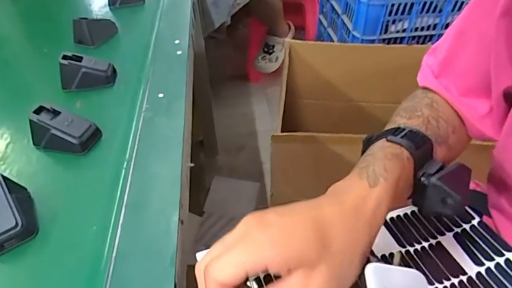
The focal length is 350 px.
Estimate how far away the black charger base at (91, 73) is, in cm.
47.3
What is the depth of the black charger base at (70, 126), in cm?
38.8
